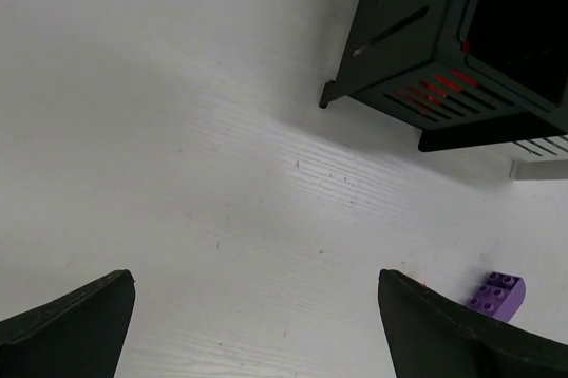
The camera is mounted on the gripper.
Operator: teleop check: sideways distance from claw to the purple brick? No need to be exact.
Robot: right: 8 in
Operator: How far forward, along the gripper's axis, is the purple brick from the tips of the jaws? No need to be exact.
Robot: 4 in
